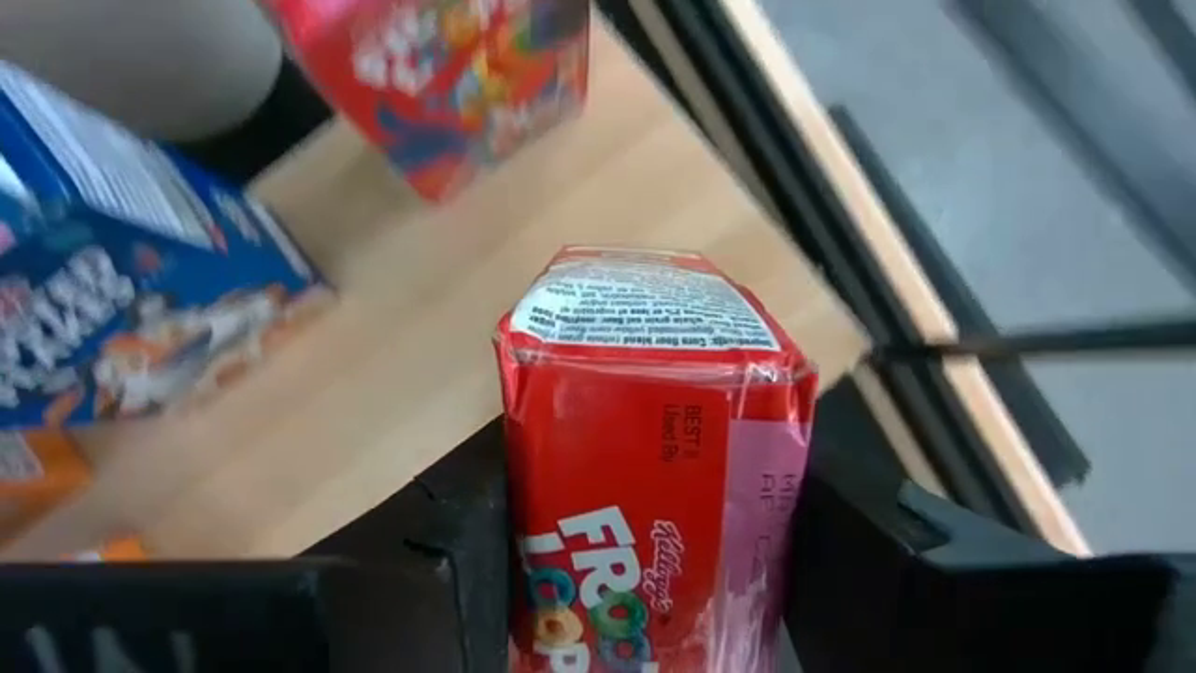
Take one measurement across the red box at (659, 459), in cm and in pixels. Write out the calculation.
Actual span ~ 3.8 cm
Opposite edges: (509, 458), (804, 461)
Span in the image = sqrt((804 - 509)**2 + (461 - 458)**2) = 295 px
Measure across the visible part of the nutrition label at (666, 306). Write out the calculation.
Actual span ~ 3.5 cm
Opposite edges: (523, 298), (756, 311)
Span in the image = sqrt((756 - 523)**2 + (311 - 298)**2) = 233 px
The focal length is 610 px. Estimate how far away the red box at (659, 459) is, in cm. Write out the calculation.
Distance from the camera = focal length * actual span / span in the image = 610 * 3.8 / 295 = 7.9 cm
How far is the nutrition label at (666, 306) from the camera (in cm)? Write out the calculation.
Distance from the camera = focal length * actual span / span in the image = 610 * 3.5 / 233 = 9.2 cm
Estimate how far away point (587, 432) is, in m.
0.076
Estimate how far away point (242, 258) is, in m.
0.165
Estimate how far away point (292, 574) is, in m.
0.036
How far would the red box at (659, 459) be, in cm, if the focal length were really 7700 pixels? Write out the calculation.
Distance from the camera = focal length * actual span / span in the image = 7700 * 3.8 / 295 = 99.2 cm
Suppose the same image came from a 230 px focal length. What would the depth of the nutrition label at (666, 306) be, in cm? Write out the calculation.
Distance from the camera = focal length * actual span / span in the image = 230 * 3.5 / 233 = 3.5 cm
